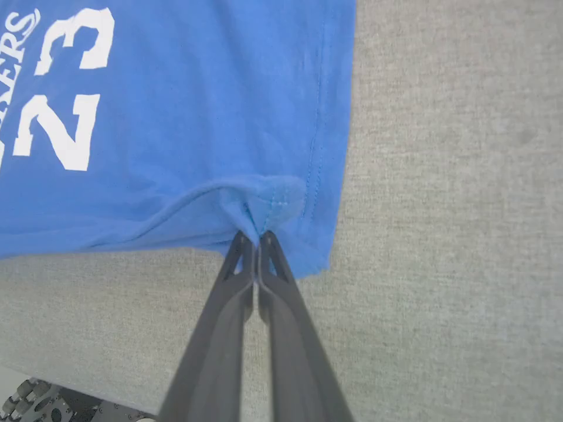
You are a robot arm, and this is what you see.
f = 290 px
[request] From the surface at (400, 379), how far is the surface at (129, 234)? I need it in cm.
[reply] 16.0
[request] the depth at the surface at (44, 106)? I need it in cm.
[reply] 20.6
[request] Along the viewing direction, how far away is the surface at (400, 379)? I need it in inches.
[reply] 5.6
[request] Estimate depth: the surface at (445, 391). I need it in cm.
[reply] 13.7
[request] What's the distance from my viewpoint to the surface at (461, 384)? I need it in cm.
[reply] 13.6
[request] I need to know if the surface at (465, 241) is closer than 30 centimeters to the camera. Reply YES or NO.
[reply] YES
